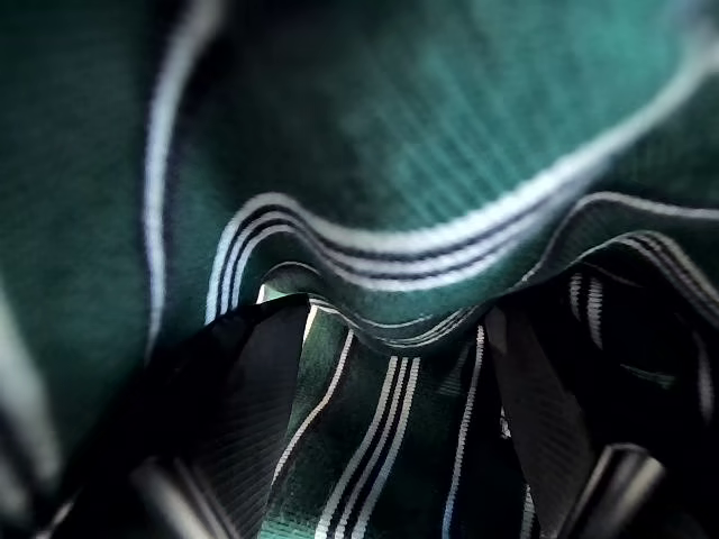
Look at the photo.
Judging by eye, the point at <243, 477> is 0.07 m from the camera.
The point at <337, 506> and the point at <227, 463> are 0.05 m apart.
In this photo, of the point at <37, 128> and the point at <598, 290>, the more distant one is the point at <598, 290>.
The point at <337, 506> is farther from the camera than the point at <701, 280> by 0.03 m.
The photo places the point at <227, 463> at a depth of 0.06 m.
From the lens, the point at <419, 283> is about 0.07 m away.
